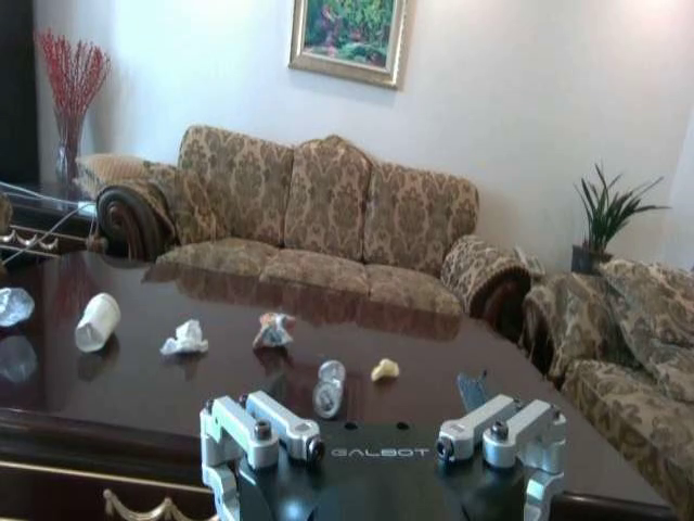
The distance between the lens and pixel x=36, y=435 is 24.2 inches.
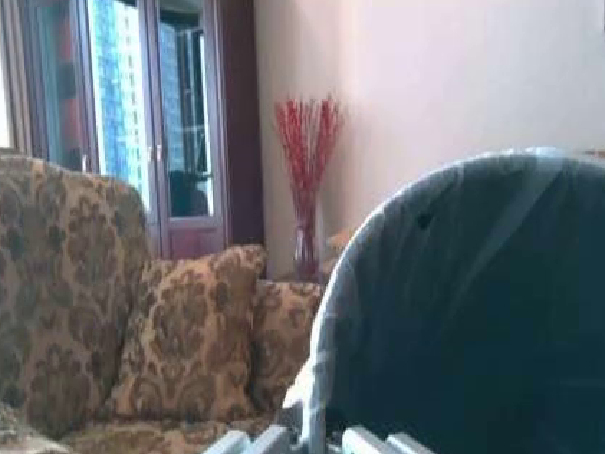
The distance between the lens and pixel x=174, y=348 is 49.9 inches.
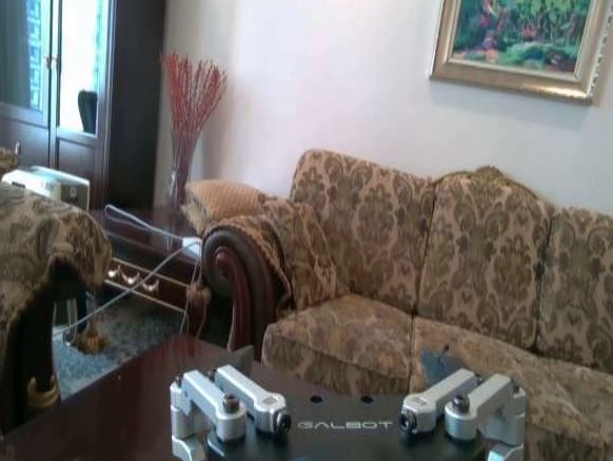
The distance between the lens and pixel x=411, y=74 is 78.5 inches.
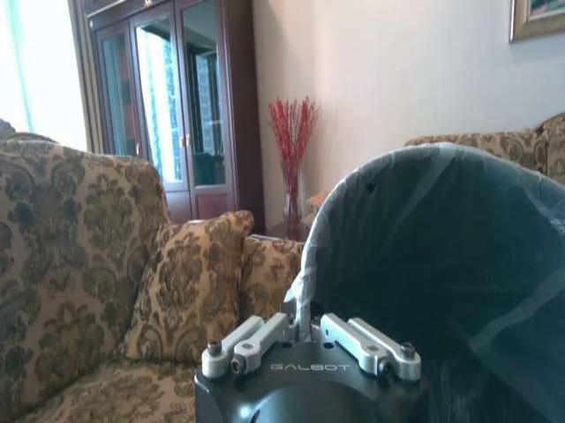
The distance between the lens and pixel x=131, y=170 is 45.8 inches.
